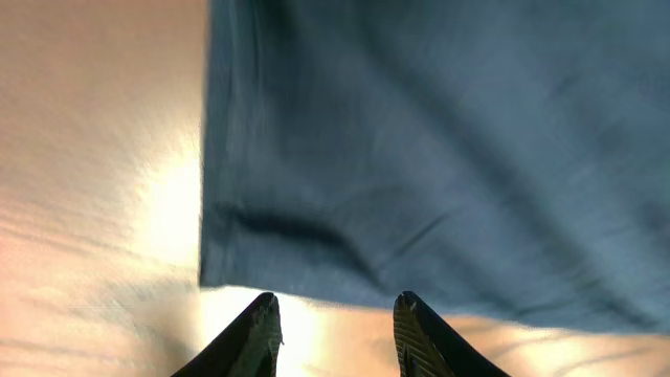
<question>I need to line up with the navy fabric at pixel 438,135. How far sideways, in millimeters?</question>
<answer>63 millimeters to the right or so.</answer>
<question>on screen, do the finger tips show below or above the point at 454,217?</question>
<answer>In the picture, the finger tips are below the point at 454,217.</answer>
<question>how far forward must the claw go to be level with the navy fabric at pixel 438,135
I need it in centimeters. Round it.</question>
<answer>It's 13 centimeters.</answer>
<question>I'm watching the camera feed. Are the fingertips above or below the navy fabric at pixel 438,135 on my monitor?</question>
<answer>The fingertips appear below the navy fabric at pixel 438,135 in the shot.</answer>
